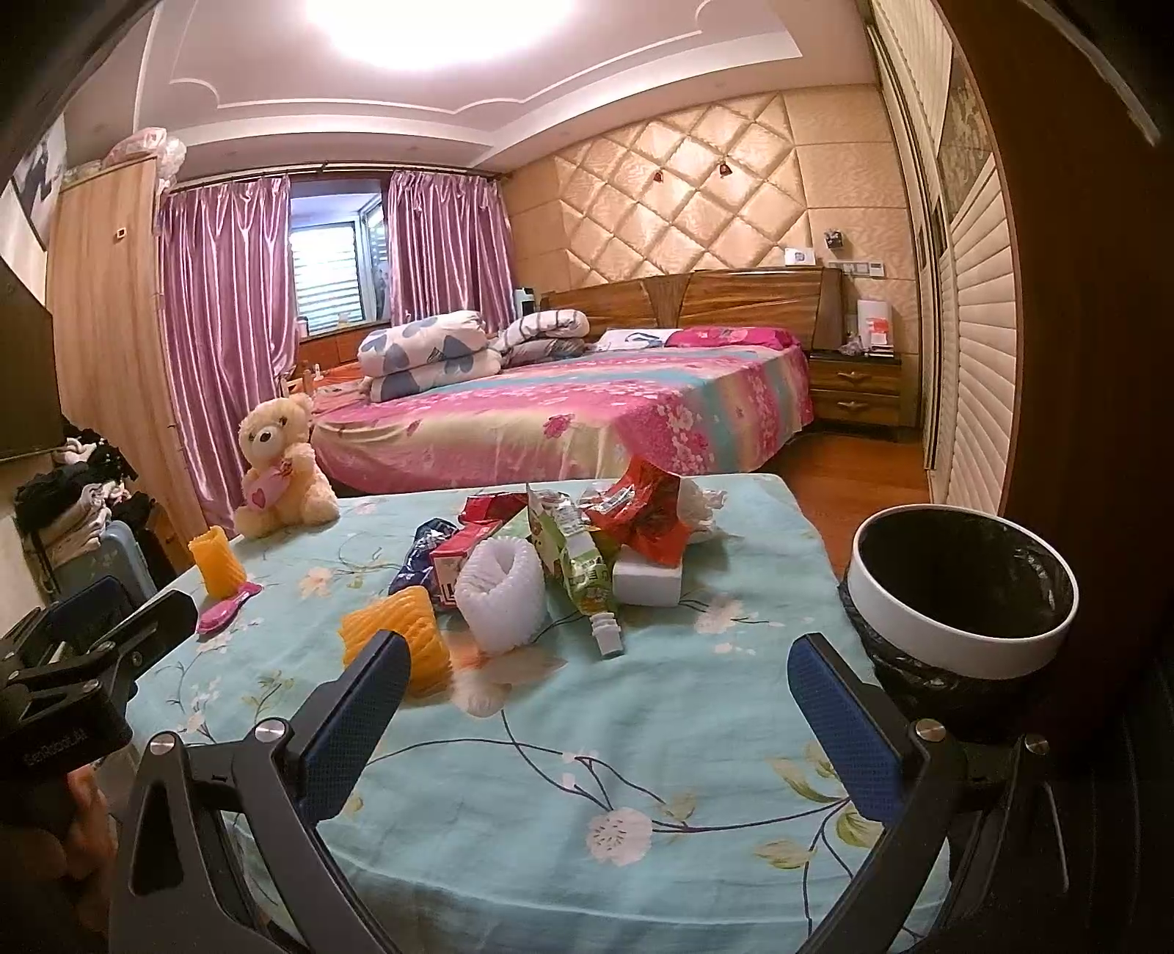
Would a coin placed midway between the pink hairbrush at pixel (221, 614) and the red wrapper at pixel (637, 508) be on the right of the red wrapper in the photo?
No
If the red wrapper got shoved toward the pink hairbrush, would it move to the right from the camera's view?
No
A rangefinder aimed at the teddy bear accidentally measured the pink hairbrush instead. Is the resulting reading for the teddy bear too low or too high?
Too low
